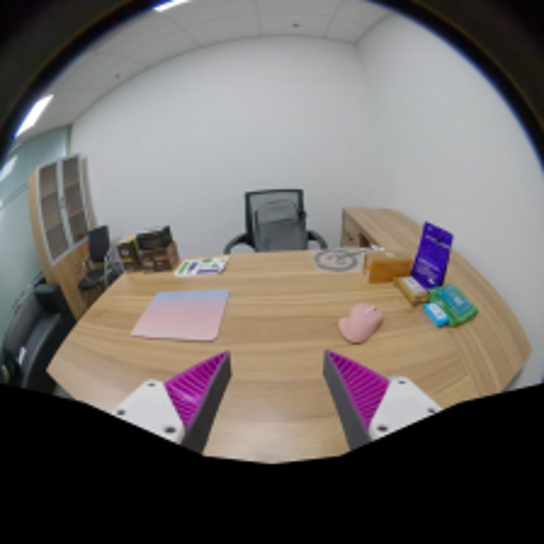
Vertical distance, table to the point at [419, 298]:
2.2 centimeters
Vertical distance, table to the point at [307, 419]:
0.0 centimeters
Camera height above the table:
34.6 centimeters
